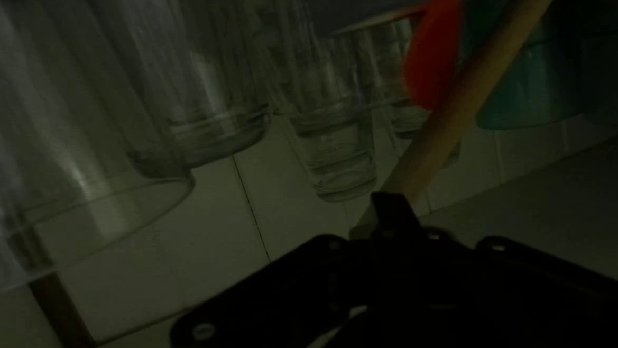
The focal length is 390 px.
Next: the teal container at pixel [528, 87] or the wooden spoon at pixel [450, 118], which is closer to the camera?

the wooden spoon

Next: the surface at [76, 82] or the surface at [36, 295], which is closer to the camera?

the surface at [76, 82]

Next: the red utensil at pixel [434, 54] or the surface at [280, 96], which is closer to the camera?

the red utensil at pixel [434, 54]

